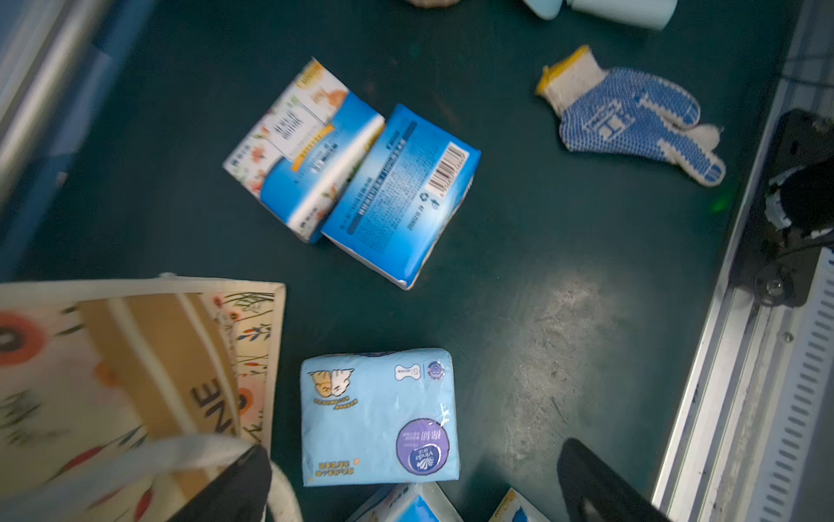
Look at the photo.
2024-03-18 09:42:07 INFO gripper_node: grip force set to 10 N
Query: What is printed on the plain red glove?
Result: The glove isn't plain red; it is blue and white with a yellow cuff.
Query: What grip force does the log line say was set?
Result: The log line says the grip force was set to 10 N.
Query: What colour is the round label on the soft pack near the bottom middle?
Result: Purple
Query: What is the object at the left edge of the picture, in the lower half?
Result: It is a bag with a floral pattern and a pale handle.
Query: I need to center on the point near x=380, y=415. Shift left or right?
Result: left
Query: how far ahead of the gripper tips is the point near x=380, y=415 along its axis
I need it in m. Just the number.
Result: 0.112
